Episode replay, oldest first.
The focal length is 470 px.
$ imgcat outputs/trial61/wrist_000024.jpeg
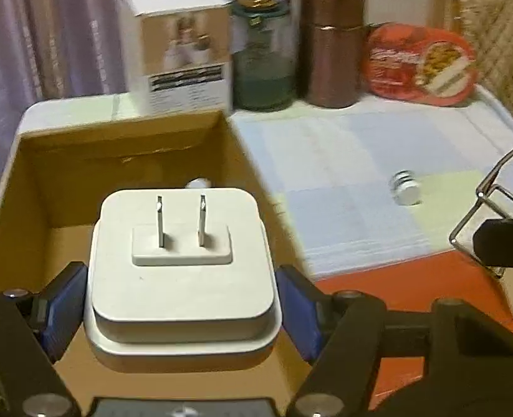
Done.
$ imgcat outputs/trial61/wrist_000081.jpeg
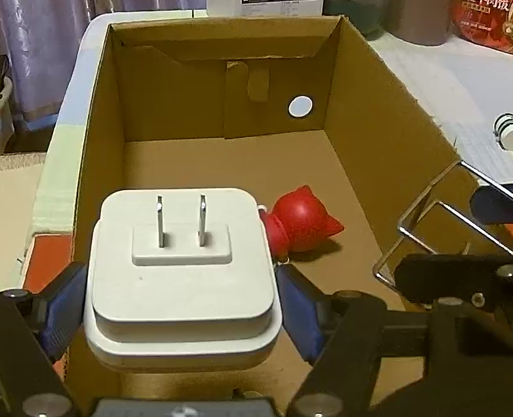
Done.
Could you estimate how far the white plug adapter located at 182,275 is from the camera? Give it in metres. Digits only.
0.131
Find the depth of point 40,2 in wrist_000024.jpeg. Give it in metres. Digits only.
1.257
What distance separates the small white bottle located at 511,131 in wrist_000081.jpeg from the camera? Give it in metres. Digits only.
0.472
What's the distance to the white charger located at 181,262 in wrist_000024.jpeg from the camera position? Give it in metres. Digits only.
0.133
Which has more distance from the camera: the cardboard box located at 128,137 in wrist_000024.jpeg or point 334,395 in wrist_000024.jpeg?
cardboard box located at 128,137 in wrist_000024.jpeg
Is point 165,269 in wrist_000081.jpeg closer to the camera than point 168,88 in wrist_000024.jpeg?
yes
